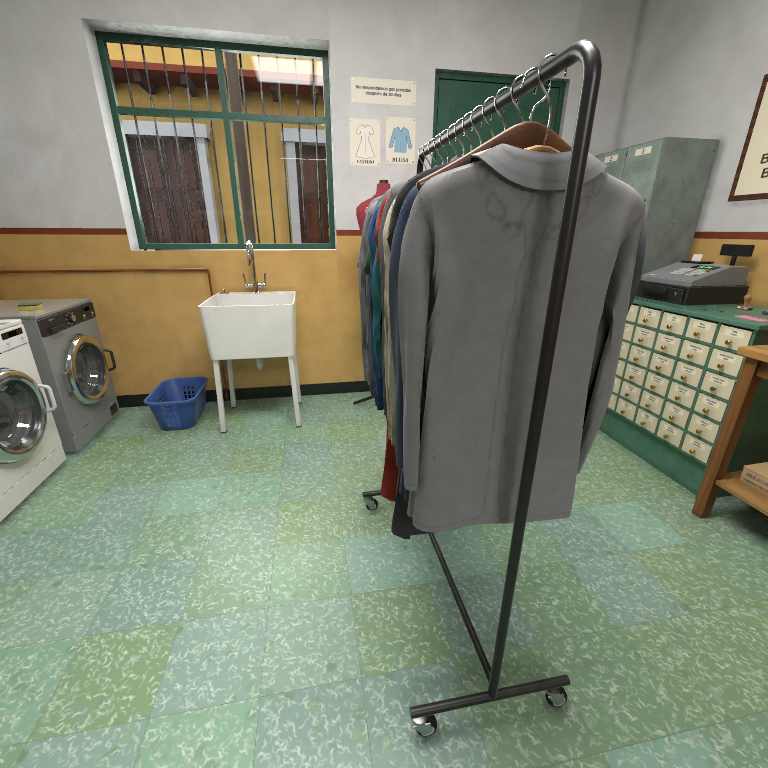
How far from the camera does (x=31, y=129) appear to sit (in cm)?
236.3

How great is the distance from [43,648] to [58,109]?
2.850 meters

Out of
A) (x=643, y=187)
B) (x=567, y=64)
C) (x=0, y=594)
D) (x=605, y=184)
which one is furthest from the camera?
(x=643, y=187)

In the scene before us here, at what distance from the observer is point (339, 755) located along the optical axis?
3.376 ft

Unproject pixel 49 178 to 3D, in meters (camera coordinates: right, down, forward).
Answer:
(-2.094, -1.286, 2.462)

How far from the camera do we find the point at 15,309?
2.263 metres

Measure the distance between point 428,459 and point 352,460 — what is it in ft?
5.117

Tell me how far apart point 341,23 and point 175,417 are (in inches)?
107.58

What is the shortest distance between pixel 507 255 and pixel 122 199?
2878 millimetres

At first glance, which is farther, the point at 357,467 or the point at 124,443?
the point at 124,443

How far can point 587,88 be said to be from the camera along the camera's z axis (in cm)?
57.1

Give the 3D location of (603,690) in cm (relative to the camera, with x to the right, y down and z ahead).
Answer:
(65.8, 91.8, 117.9)

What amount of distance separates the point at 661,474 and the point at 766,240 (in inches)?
53.62

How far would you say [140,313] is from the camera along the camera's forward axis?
283.2 cm

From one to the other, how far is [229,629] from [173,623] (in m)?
0.204

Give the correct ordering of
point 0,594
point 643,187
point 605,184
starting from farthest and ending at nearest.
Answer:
1. point 643,187
2. point 0,594
3. point 605,184

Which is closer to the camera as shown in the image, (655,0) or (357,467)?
(357,467)

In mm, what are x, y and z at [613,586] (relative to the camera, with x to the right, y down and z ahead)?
(890, 785, 1526)

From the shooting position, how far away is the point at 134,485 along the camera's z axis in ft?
6.931

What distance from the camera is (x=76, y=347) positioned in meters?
2.375

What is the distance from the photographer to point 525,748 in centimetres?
104.5

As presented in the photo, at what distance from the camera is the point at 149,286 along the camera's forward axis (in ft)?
9.123

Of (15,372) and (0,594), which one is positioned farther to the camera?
(15,372)
